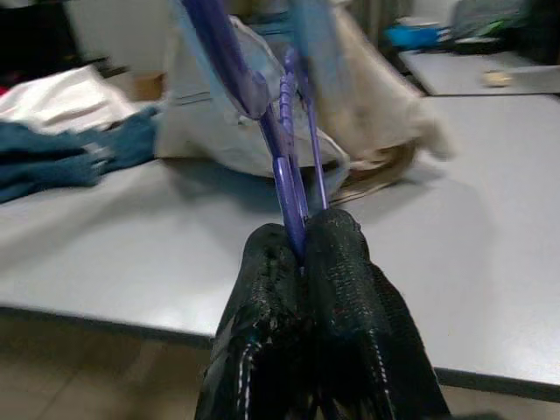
| viewer distance to the spot at pixel <156, 170> | 51 cm |
| shallower of the spot at pixel <321, 283> and the spot at pixel <507, 234> | The spot at pixel <321, 283> |
| the spot at pixel <94, 95> camera range | 76 cm |
| the spot at pixel <79, 120> distance from viewpoint | 69 cm |
| depth reading for the spot at pixel <81, 152> | 52 cm |
